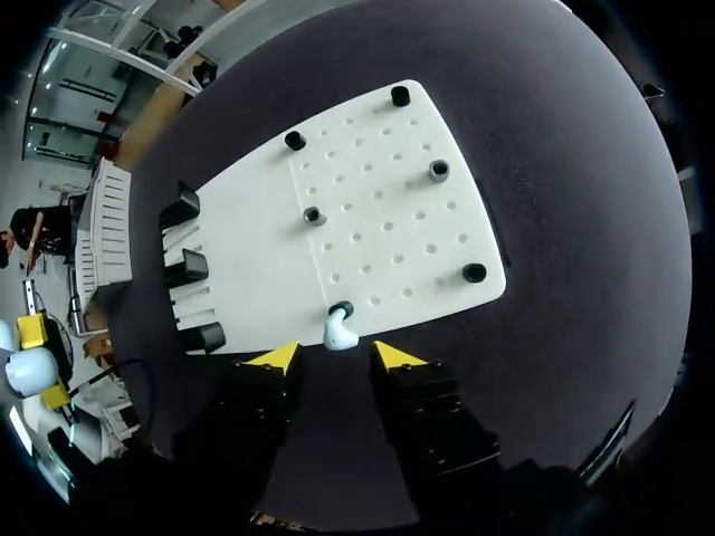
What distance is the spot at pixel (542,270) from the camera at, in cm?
That's 11.1 centimetres.
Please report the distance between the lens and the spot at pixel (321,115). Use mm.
Its depth is about 153 millimetres.
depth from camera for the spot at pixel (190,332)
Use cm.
Looks like 16.7 centimetres.
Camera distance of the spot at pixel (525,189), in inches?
I'd say 4.5 inches.
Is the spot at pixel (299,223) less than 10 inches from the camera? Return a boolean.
true
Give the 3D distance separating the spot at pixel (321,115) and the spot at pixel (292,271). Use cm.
It comes to 11.8 centimetres.
